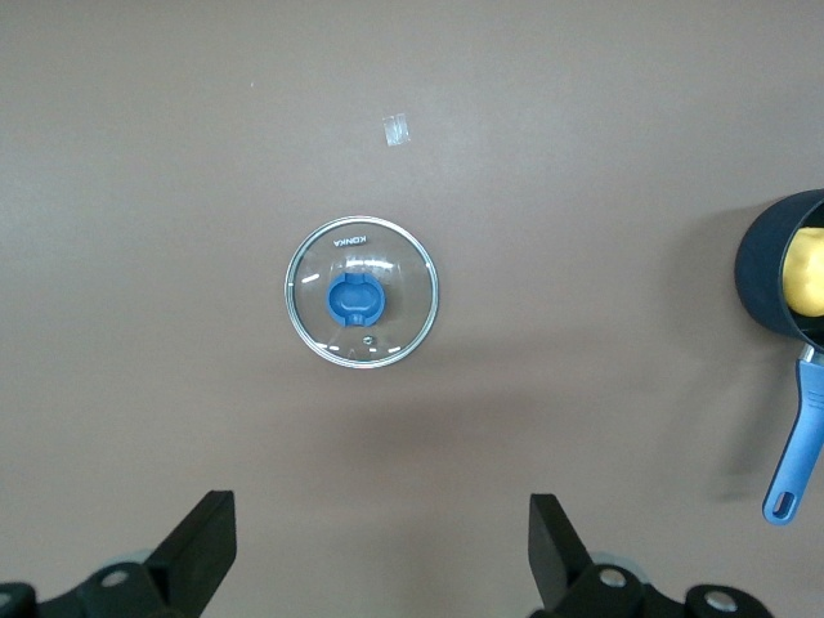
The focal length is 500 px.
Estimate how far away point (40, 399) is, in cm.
60.4
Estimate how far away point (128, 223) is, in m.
0.563
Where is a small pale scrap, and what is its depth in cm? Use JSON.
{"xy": [395, 128], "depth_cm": 53.2}
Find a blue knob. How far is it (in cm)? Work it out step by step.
Pixel: (355, 299)
Edge pixels: (327, 299), (384, 299)
Apparent span = 384 - 327 = 57 px
Actual span ≈ 5.9 cm
Distance from the camera = focal length × actual span / apparent span = 500 × 5.9 / 57 = 51.8 cm
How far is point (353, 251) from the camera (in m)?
0.554
